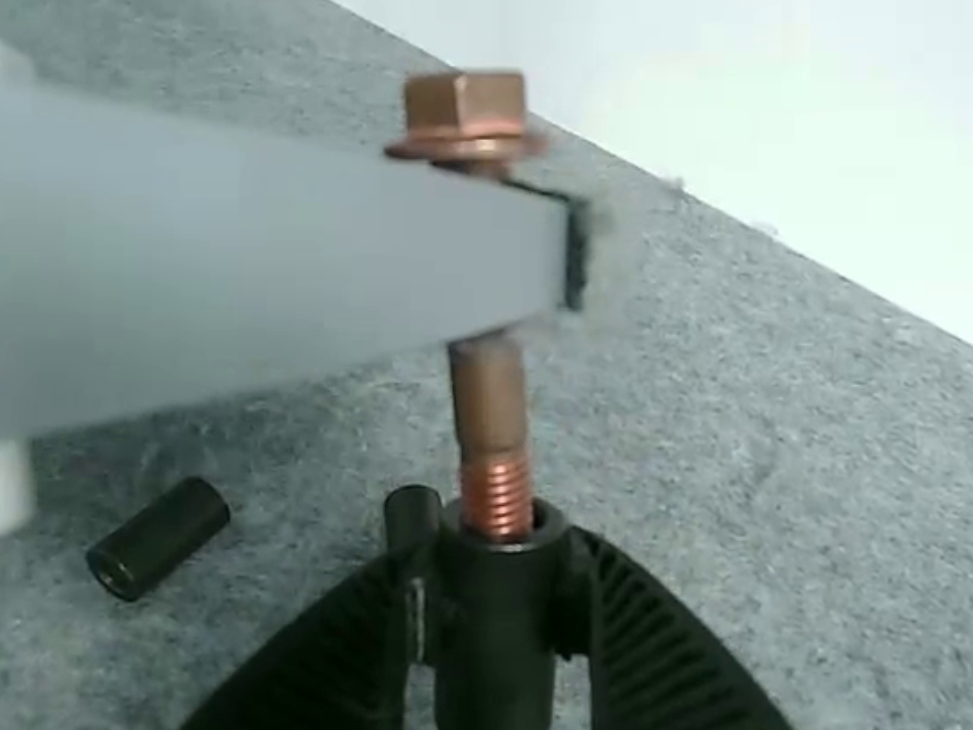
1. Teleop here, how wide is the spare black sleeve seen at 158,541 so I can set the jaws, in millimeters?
17 mm wide.
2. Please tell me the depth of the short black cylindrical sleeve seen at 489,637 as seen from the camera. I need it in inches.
Estimated at 4.2 in.
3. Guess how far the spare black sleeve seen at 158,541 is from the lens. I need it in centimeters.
Maybe 21.6 cm.
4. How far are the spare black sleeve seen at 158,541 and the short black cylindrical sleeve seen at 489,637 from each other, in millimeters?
Best guess: 145 mm.
